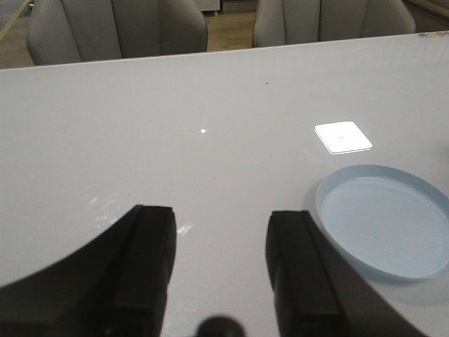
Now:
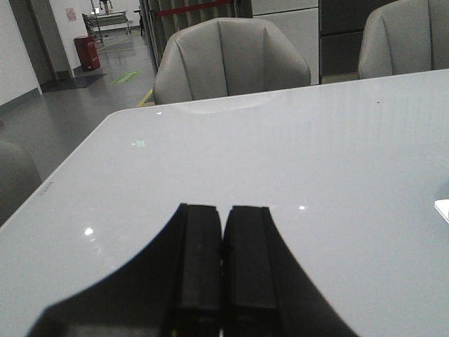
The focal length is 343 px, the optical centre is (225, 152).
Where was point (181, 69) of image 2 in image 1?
[61, 14]
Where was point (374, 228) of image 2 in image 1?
[254, 241]
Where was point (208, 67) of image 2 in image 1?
[94, 12]
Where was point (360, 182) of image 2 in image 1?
[246, 187]
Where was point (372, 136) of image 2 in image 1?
[260, 127]
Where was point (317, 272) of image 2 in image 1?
[205, 294]
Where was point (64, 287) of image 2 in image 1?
out of view
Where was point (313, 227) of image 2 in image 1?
[203, 243]
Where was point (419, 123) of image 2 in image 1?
[300, 113]
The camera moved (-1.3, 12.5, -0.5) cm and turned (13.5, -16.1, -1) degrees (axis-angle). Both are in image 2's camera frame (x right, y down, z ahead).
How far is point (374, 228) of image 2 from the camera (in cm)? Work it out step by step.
Same point in image 1: (254, 241)
Lens distortion: small
Without the rotation = (254, 241) rotated by (-13.5, 16.1, 1) degrees = (362, 347)
Parallax in y = 347 - 228 = 119 px
Pixels from centre = 347 - 152 = 195 px
Depth = (focal length × move down - pixels from centre × move ahead) / parallax = (343 × 12.5 - 195 × (-0.5)) / 119 = (4287.5 - (-97.5)) / 119 = 4385 / 119 = 36.8 cm
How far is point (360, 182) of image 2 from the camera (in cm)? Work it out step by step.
Same point in image 1: (246, 187)
Lens distortion: small
Without the rotation = (246, 187) rotated by (-13.5, 16.1, 1) degrees = (350, 279)
Parallax in y = 279 - 182 = 97 px
Pixels from centre = 279 - 152 = 127 px
Depth = (focal length × move down - pixels from centre × move ahead) / parallax = (343 × 12.5 - 127 × (-0.5)) / 97 = (4287.5 - (-63.5)) / 97 = 4351 / 97 = 44.9 cm
